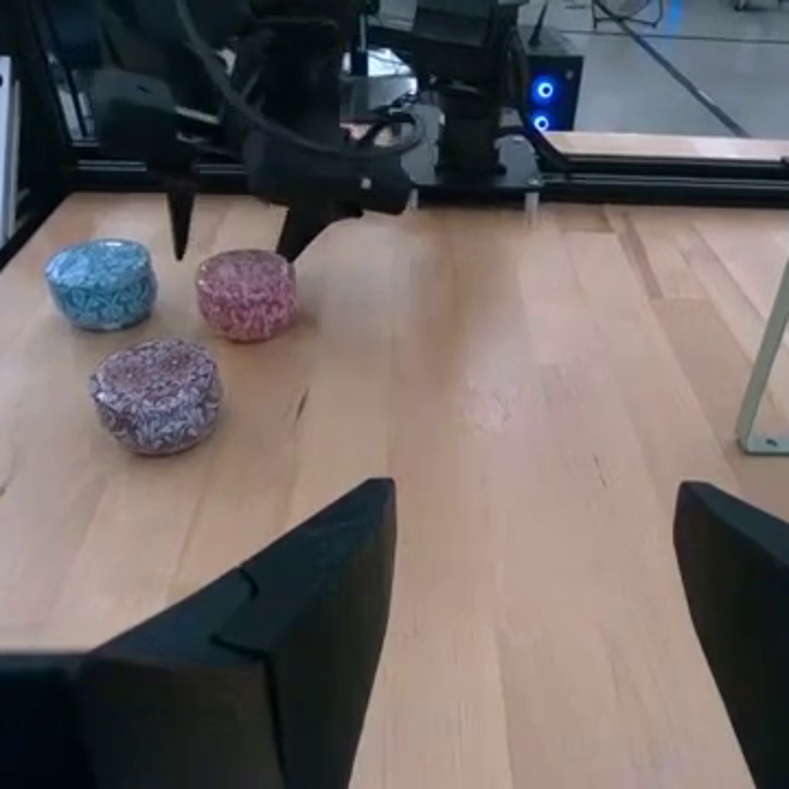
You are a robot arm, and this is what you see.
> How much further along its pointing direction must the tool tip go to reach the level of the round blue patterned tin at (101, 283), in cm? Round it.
33 cm
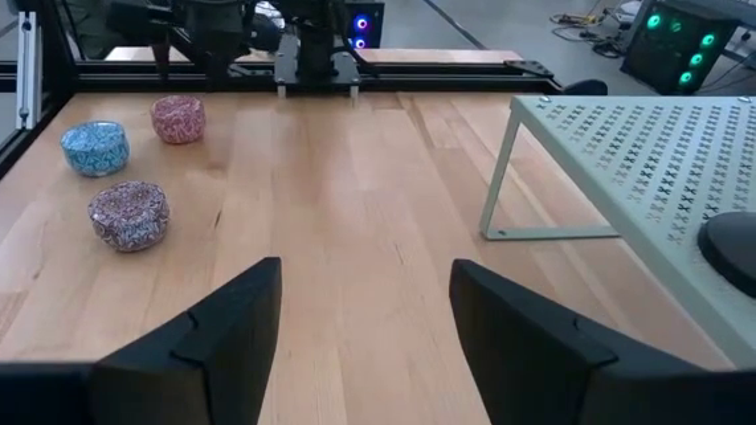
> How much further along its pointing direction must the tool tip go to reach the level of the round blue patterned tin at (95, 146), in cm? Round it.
33 cm
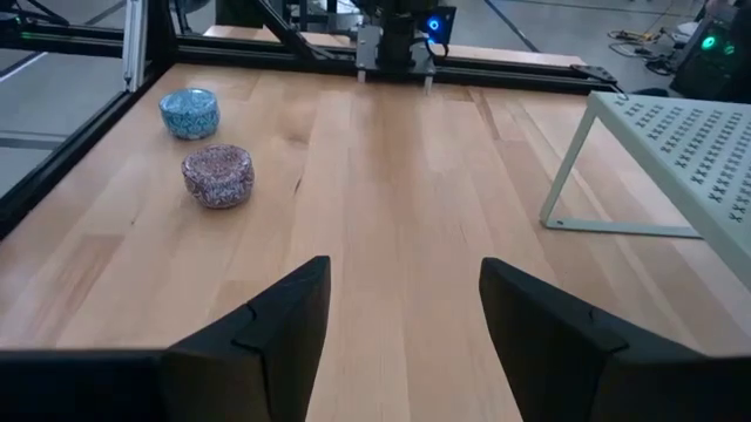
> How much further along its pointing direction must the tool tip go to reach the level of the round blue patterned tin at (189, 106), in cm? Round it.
34 cm
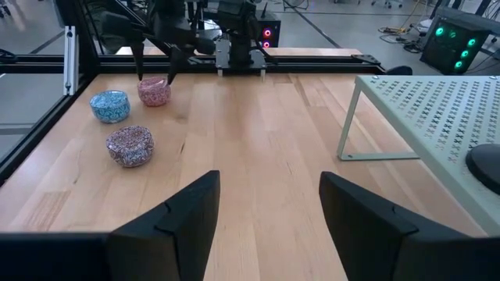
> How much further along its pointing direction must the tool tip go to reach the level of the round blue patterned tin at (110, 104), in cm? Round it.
33 cm
